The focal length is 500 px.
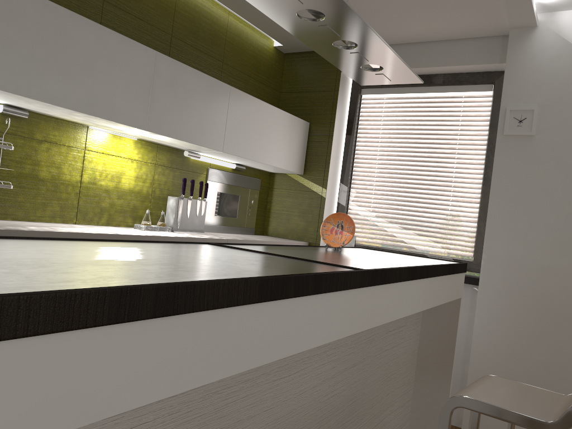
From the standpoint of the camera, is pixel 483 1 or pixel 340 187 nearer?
pixel 483 1

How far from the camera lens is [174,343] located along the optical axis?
2.75ft

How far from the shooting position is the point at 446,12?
3.11m

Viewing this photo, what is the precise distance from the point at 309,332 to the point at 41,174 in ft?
6.18

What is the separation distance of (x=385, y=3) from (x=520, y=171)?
1.36 m

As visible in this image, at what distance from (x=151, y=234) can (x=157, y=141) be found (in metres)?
0.70

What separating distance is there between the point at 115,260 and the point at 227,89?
2.28 meters

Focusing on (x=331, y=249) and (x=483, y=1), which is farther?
(x=483, y=1)

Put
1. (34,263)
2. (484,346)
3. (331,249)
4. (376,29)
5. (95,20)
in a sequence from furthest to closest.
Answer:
(376,29) > (484,346) > (95,20) > (331,249) > (34,263)

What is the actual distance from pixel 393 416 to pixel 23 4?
8.51ft

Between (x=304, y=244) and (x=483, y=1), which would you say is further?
(x=304, y=244)

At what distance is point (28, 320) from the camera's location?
61 centimetres

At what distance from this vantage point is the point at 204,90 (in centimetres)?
299

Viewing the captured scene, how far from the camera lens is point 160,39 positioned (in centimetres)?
309

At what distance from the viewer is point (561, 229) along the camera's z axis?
3.01 meters

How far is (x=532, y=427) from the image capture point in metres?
1.54

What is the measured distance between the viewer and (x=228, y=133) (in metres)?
3.22

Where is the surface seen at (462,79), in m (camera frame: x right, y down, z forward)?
(1.30, -1.00, 3.64)

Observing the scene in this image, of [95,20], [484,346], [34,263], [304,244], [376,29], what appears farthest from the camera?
[304,244]

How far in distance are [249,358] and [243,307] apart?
119mm

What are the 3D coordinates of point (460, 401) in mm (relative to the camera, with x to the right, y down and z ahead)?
(589, 632, 1676)

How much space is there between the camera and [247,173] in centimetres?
399

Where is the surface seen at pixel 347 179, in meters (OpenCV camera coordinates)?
(0.50, -0.29, 4.07)
